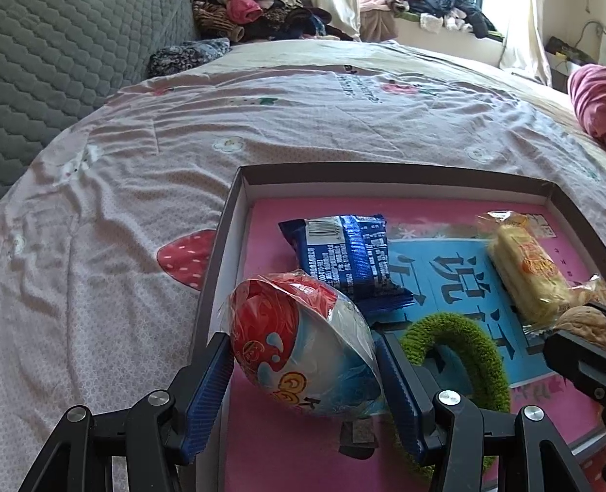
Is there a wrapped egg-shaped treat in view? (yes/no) Yes
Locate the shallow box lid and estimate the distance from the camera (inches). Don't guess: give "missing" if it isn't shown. (390, 174), 9 inches
